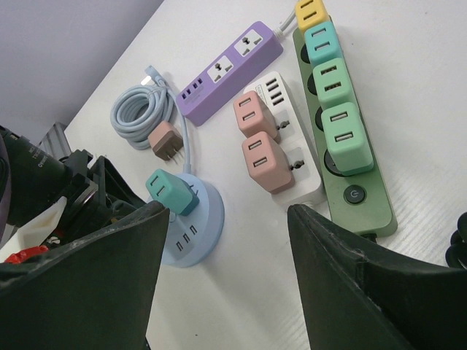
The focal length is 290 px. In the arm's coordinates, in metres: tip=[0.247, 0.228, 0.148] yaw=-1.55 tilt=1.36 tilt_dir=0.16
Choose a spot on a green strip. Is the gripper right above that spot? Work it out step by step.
Green strip: at (361, 197)
Spot straight below the gripper: (313, 251)
Error right in the image ≈ 0.053 m
Error up in the image ≈ 0.031 m
Image right, in the arm's axes = (cos(yaw), sin(yaw)) = (cos(-1.55), sin(-1.55)) = (0.021, -1.000)
Image up, in the arm's axes = (-sin(yaw), cos(yaw)) = (1.000, 0.021)
Move = error right × image right + error up × image up = 0.053 × (0.021, -1.000) + 0.031 × (1.000, 0.021) = (0.032, -0.052) m
Target = tip + move = (0.247, 0.228) + (0.032, -0.052) = (0.279, 0.176) m
Distance to move = √(0.032² + (-0.052)²) = 0.061 m
Lined up (within 0.02 m)? 0.061 ≥ 0.02, so no
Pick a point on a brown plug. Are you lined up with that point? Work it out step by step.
Brown plug: at (166, 142)
Spot straight below the gripper: (313, 251)
Error right in the image ≈ -0.177 m
Error up in the image ≈ 0.159 m
Image right, in the arm's axes = (cos(yaw), sin(yaw)) = (cos(-1.55), sin(-1.55)) = (0.021, -1.000)
Image up, in the arm's axes = (-sin(yaw), cos(yaw)) = (1.000, 0.021)
Move = error right × image right + error up × image up = -0.177 × (0.021, -1.000) + 0.159 × (1.000, 0.021) = (0.155, 0.180) m
Target = tip + move = (0.247, 0.228) + (0.155, 0.180) = (0.402, 0.408) m
Distance to move = √(0.155² + 0.180²) = 0.238 m
Lined up (within 0.02 m)? 0.238 ≥ 0.02, so no
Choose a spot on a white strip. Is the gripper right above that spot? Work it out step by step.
White strip: at (300, 156)
Spot straight below the gripper: (313, 251)
Error right in the image ≈ 0.009 m, ignoring height (the point only appears left of the landing spot because of the viewpoint)
Error up in the image ≈ 0.081 m
Image right, in the arm's axes = (cos(yaw), sin(yaw)) = (cos(-1.55), sin(-1.55)) = (0.021, -1.000)
Image up, in the arm's axes = (-sin(yaw), cos(yaw)) = (1.000, 0.021)
Move = error right × image right + error up × image up = 0.009 × (0.021, -1.000) + 0.081 × (1.000, 0.021) = (0.081, -0.007) m
Target = tip + move = (0.247, 0.228) + (0.081, -0.007) = (0.328, 0.221) m
Distance to move = √(0.081² + (-0.007)²) = 0.081 m
Lined up (within 0.02 m)? 0.081 ≥ 0.02, so no
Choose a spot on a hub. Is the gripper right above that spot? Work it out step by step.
Hub: at (201, 227)
Spot straight below the gripper: (313, 251)
Error right in the image ≈ -0.107 m
Error up in the image ≈ 0.031 m
Image right, in the arm's axes = (cos(yaw), sin(yaw)) = (cos(-1.55), sin(-1.55)) = (0.021, -1.000)
Image up, in the arm's axes = (-sin(yaw), cos(yaw)) = (1.000, 0.021)
Move = error right × image right + error up × image up = -0.107 × (0.021, -1.000) + 0.031 × (1.000, 0.021) = (0.029, 0.108) m
Target = tip + move = (0.247, 0.228) + (0.029, 0.108) = (0.276, 0.336) m
Distance to move = √(0.029² + 0.108²) = 0.112 m
Lined up (within 0.02 m)? 0.112 ≥ 0.02, so no
